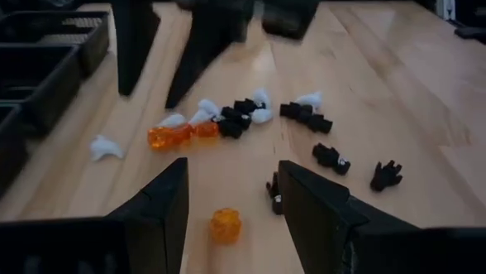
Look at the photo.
Prompt: Of the two upright gridlines in a rule-of-thirds overlay, which one, left or right, is more distant from the white ghost at pixel [104, 146]?
Response: Right

Prompt: To tow the white ghost at pixel [104, 146] closer to the centre of the photo, which side of it should the rope be tied to, left or right?
Response: Right

